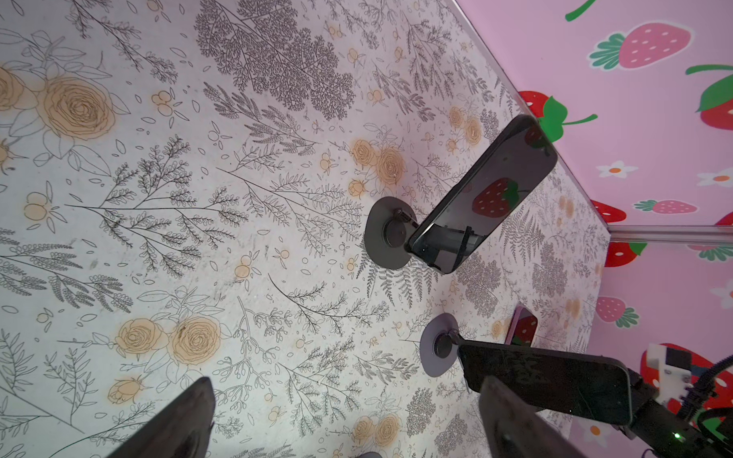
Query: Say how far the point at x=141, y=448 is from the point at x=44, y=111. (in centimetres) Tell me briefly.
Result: ~22.4 cm
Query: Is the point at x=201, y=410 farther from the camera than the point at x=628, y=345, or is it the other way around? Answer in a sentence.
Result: The point at x=628, y=345 is farther.
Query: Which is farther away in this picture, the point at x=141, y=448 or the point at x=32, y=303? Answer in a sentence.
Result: I think the point at x=32, y=303.
